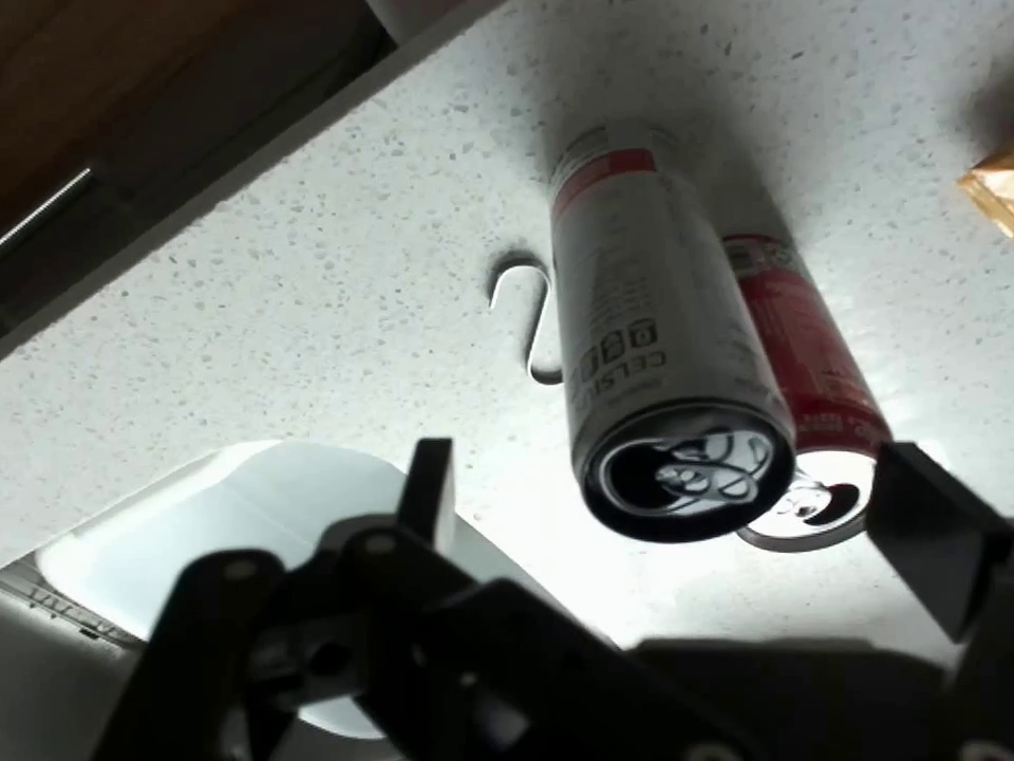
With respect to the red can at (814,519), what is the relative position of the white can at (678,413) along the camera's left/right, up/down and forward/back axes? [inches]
Left by 2.5 inches, up by 1.5 inches, back by 3.1 inches
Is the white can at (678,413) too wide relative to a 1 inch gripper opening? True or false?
True
